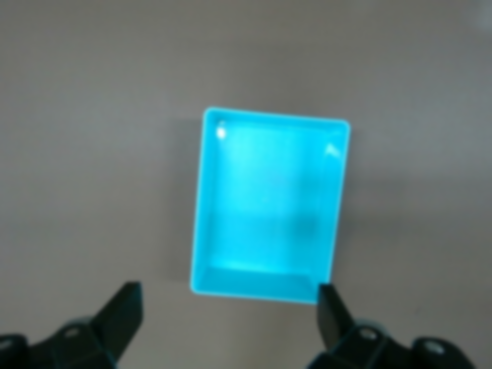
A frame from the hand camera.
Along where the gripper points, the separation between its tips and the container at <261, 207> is 0.442 metres.
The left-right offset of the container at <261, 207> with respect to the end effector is 0.037 metres to the right.
